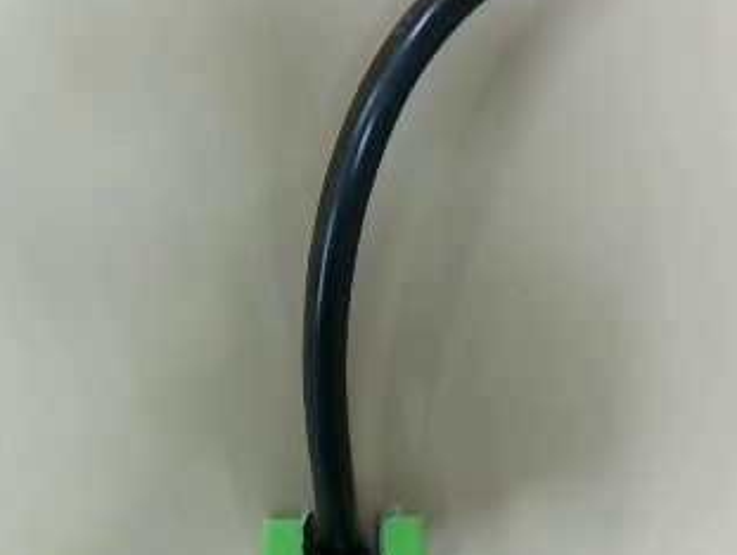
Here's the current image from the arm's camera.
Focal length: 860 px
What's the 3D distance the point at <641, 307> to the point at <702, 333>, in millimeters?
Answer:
15 millimeters
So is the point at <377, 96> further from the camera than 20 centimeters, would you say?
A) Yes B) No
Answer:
B) No
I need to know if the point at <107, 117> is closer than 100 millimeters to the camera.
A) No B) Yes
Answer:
A) No
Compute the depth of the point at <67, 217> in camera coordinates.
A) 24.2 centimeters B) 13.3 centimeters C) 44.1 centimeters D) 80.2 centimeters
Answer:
B) 13.3 centimeters
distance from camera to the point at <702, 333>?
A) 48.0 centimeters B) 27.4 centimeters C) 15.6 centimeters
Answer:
C) 15.6 centimeters
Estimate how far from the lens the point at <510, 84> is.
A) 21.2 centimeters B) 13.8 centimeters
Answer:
B) 13.8 centimeters
